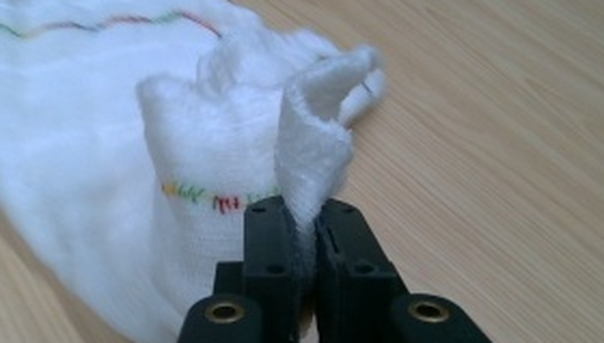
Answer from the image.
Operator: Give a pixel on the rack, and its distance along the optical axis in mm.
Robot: I'd need a view that shows the rack, and this one doesn't.
